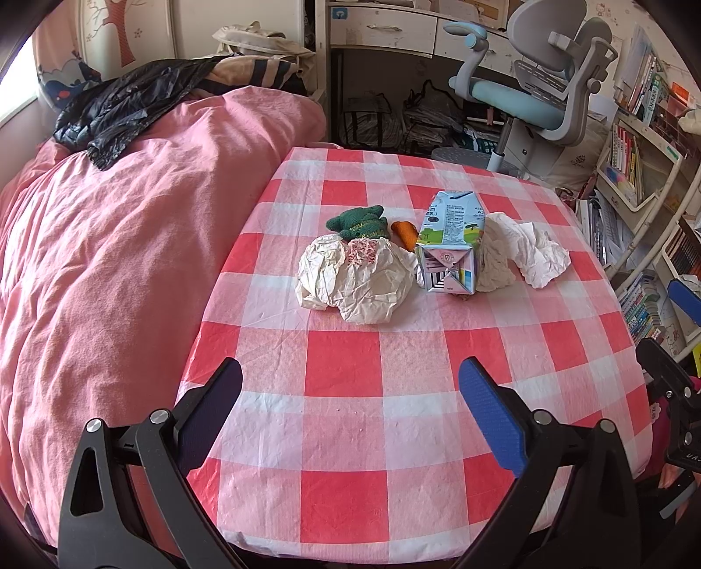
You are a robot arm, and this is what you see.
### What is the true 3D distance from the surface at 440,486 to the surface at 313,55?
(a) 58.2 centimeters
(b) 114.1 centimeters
(b)

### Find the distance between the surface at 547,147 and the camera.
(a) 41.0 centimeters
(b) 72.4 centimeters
(b)

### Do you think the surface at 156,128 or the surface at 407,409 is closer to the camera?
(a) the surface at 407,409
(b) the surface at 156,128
(a)

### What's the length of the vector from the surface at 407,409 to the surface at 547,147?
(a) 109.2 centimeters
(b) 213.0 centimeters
(a)

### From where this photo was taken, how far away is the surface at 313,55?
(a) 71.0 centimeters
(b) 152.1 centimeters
(a)

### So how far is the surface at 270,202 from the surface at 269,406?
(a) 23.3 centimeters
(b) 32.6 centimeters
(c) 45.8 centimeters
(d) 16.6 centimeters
(a)

